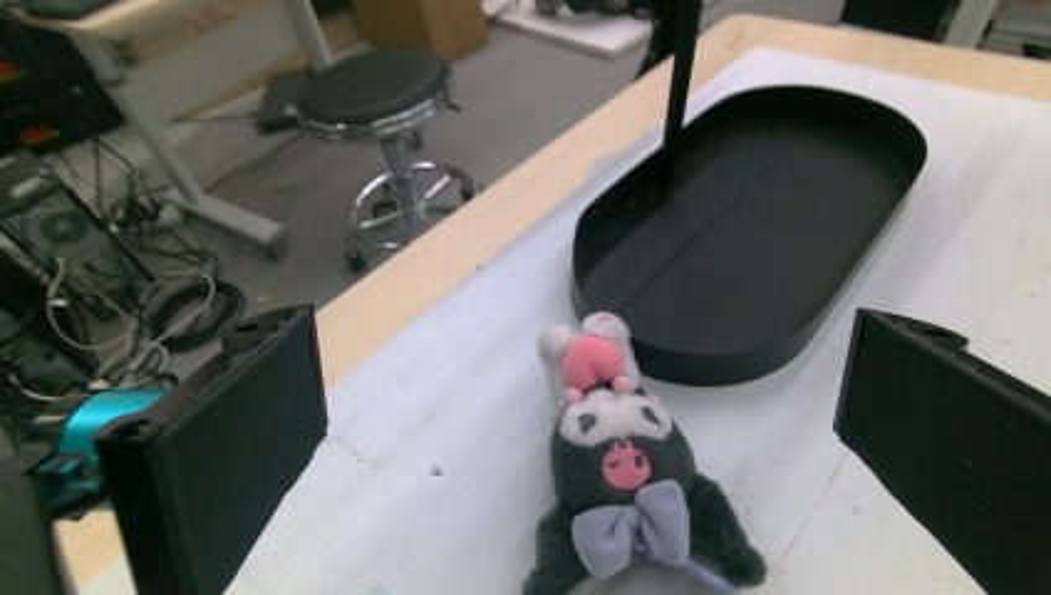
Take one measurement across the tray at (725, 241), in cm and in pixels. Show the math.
Actual size ~ 15.5 cm
Edges: (646, 159), (840, 289)
Apparent size = sqrt((840 - 646)**2 + (289 - 159)**2) = 234 px
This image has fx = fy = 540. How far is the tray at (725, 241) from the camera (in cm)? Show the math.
Depth = focal length * actual size / apparent size = 540 * 15.5 / 234 = 35.8 cm
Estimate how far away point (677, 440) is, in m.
0.225
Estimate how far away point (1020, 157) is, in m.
0.381
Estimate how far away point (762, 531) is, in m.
0.239
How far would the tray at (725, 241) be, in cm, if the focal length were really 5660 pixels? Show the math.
Depth = focal length * actual size / apparent size = 5660 * 15.5 / 234 = 374.9 cm
